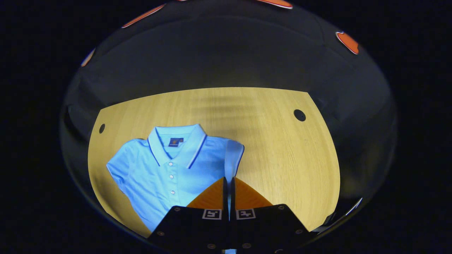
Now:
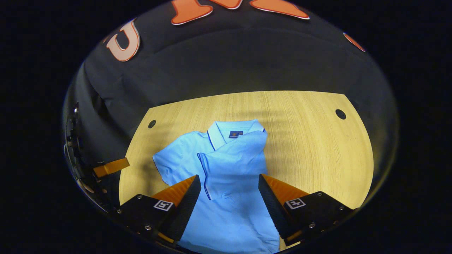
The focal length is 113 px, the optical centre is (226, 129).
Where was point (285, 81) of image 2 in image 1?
[237, 78]
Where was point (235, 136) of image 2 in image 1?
[175, 144]
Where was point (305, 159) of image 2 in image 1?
[254, 168]
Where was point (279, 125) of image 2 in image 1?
[225, 128]
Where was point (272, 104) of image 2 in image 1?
[218, 104]
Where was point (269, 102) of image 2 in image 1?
[216, 101]
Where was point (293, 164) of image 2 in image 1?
[240, 174]
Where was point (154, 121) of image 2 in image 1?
[103, 125]
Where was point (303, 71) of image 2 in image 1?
[260, 66]
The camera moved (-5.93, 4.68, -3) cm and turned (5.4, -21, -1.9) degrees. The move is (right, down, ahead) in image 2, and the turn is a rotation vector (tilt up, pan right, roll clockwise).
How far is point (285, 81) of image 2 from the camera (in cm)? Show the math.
Match in image 1: (237, 78)
Lens distortion: too large to triangulate
Depth ~ 36.6 cm
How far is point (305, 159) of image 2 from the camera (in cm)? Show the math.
Match in image 1: (254, 168)
Lens distortion: too large to triangulate
Depth ~ 24.3 cm
